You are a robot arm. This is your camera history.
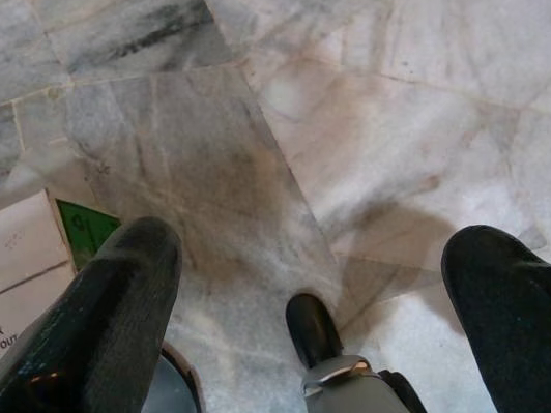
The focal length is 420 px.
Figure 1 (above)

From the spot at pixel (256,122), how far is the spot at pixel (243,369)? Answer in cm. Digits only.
40.3
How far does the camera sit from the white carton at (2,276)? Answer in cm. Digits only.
56.0
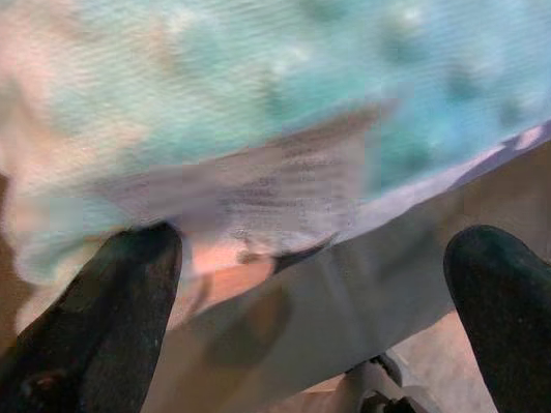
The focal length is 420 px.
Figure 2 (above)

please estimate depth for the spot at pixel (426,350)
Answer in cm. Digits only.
67.3
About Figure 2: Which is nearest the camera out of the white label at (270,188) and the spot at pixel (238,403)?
white label at (270,188)
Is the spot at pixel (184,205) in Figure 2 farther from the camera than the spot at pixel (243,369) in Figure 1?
nope
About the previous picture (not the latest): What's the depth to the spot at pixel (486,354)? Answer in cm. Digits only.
8.4
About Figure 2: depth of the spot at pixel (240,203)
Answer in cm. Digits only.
9.1
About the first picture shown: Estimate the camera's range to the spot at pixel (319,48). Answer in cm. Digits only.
70.7
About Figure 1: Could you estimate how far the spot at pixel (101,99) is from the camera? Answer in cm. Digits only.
72.6
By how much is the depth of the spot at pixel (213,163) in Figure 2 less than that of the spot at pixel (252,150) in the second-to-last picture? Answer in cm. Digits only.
62.8
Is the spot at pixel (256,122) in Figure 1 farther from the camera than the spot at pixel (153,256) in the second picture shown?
yep
